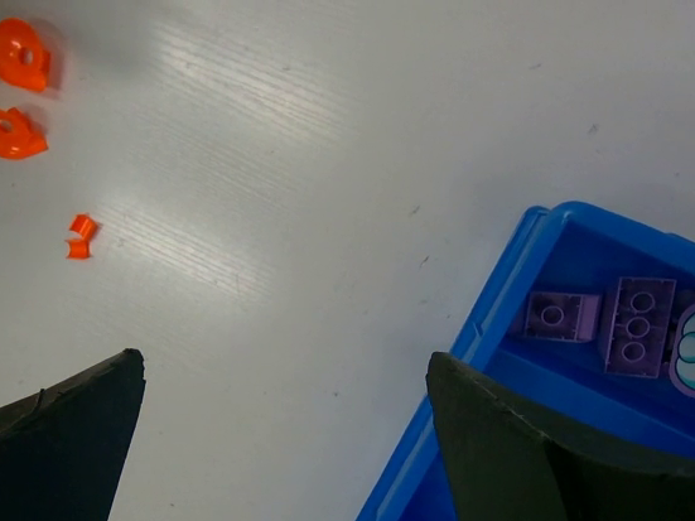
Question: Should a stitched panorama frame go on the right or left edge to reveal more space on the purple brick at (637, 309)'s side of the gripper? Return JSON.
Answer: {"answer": "right"}

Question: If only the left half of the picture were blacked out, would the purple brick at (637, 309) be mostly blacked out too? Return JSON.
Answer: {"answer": "no"}

